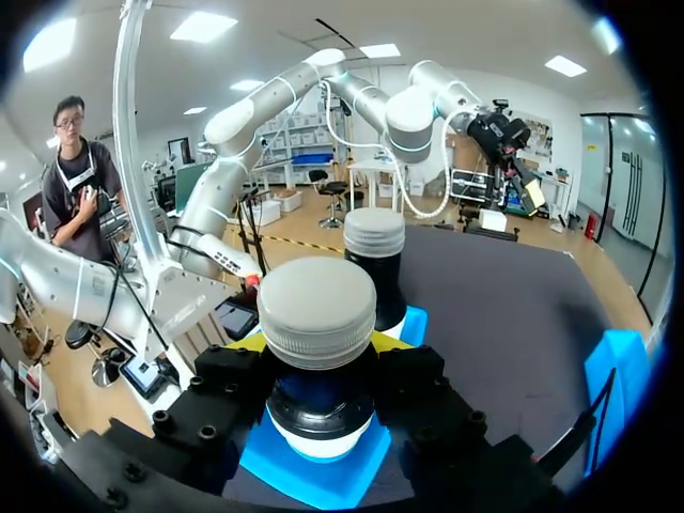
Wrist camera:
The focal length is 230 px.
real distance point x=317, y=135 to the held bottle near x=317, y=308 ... 461.4 centimetres
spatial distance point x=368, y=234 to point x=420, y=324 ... 15.9 centimetres
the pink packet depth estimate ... no pink packet in view
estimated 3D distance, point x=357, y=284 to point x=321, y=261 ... 1.9 centimetres
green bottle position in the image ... not in frame
